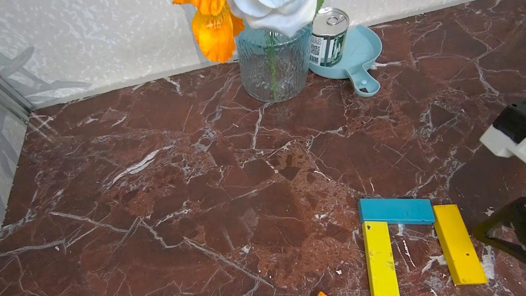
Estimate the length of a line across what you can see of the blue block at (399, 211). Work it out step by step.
True size ≈ 9.4 cm
Opposite edges: (359, 211), (433, 212)
Size in pixels = √((433 - 359)² + (212 - 211)²) = 74 px
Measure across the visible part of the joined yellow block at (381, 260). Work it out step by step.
True size ≈ 3.3 cm
Opposite edges: (366, 263), (393, 259)
Size in pixels = √((393 - 366)² + (263 - 259)²) = 27 px
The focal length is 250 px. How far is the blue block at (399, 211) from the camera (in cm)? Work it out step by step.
Distance = focal length × true size / size in pixels = 250 × 9.4 / 74 = 31.8 cm
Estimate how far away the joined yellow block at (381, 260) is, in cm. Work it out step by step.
Distance = focal length × true size / size in pixels = 250 × 3.3 / 27 = 30.6 cm
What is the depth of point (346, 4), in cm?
51.8
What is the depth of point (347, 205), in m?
0.36
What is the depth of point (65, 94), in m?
0.52
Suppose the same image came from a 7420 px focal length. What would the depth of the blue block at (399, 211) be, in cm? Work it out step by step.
Distance = focal length × true size / size in pixels = 7420 × 9.4 / 74 = 942.5 cm
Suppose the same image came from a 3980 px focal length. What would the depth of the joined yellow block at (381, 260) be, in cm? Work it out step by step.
Distance = focal length × true size / size in pixels = 3980 × 3.3 / 27 = 486.4 cm
